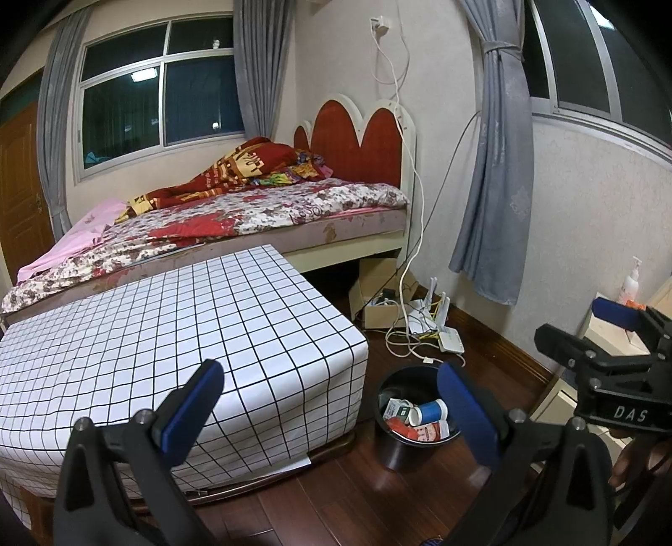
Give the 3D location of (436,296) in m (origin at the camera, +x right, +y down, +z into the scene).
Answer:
(0.534, 0.049, 1.194)

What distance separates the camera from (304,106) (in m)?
1.806

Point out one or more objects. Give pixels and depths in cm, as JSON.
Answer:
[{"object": "white grid cloth", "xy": [168, 328], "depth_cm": 44.4}]

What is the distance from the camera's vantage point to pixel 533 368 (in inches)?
29.50

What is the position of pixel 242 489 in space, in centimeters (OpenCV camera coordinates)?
(-20.5, 48.6, 44.5)

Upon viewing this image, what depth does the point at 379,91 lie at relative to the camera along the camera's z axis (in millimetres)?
1087

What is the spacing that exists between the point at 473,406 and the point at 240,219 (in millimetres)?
879

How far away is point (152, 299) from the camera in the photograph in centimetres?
53.9

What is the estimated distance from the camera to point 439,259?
113.5cm

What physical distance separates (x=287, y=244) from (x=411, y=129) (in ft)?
2.585

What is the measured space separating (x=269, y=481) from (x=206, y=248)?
71.0 centimetres

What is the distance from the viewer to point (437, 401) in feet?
1.921

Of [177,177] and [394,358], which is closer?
[394,358]

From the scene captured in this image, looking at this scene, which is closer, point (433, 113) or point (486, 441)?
point (486, 441)

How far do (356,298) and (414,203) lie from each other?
0.547m

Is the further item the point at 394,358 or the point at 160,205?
the point at 160,205

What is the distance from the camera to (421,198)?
3.681 ft

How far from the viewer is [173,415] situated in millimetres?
70
